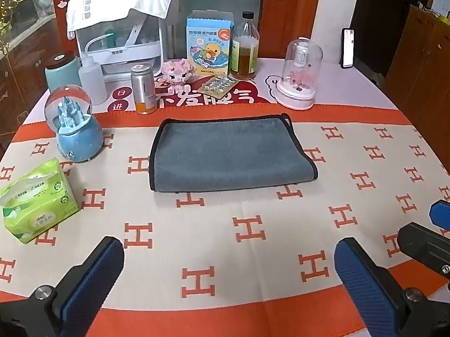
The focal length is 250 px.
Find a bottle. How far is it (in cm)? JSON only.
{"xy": [247, 37], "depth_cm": 61.4}
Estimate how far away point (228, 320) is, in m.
0.292
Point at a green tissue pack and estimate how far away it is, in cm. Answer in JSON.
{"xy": [39, 200], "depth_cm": 32.0}
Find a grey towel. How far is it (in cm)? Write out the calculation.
Pixel: (208, 155)
Endpoints: (150, 156), (302, 150)
Apparent span = sqrt((302 - 150)**2 + (156 - 150)**2) = 152 px
Real span ~ 29.6 cm
Distance = focal length * real span / apparent span = 250 * 29.6 / 152 = 48.7 cm
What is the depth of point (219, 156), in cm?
47.2
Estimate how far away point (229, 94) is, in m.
0.642
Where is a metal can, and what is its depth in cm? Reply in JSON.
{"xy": [142, 76], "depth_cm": 50.0}
